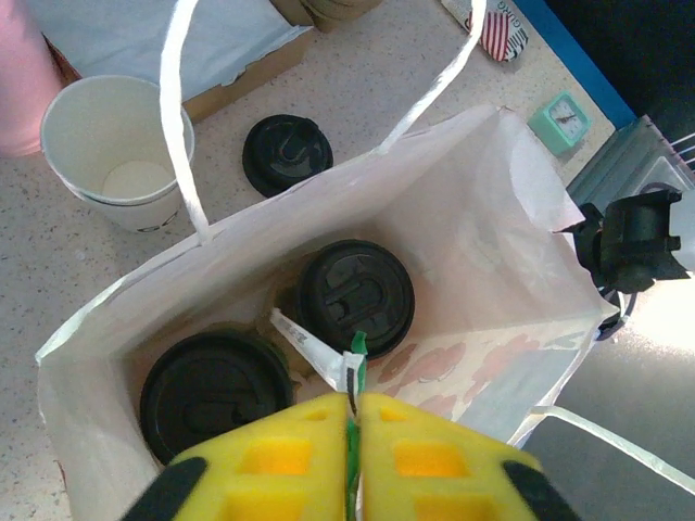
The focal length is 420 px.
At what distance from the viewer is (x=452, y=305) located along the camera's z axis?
0.304 metres

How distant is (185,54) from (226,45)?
0.041 meters

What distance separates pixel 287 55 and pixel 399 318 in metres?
0.294

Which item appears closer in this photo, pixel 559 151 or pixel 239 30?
pixel 239 30

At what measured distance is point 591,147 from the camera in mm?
593

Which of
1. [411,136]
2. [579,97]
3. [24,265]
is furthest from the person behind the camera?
[579,97]

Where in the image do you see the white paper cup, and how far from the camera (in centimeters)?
(114,153), 33.9 centimeters

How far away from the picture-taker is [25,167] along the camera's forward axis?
35.8 cm

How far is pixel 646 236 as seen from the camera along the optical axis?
391 mm

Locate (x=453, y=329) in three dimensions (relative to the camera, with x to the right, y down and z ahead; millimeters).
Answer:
(79, 52, 315)

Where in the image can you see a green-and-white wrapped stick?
[316, 350]

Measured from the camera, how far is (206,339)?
9.83 inches

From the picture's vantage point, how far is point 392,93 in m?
0.500

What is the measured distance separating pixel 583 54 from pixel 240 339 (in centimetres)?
68.6

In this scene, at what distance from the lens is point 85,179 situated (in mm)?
307

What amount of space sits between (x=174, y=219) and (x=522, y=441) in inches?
13.20

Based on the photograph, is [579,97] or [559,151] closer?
[559,151]

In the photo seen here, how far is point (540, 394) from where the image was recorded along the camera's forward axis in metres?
0.179

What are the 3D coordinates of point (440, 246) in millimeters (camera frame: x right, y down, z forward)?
(63, -9, 286)
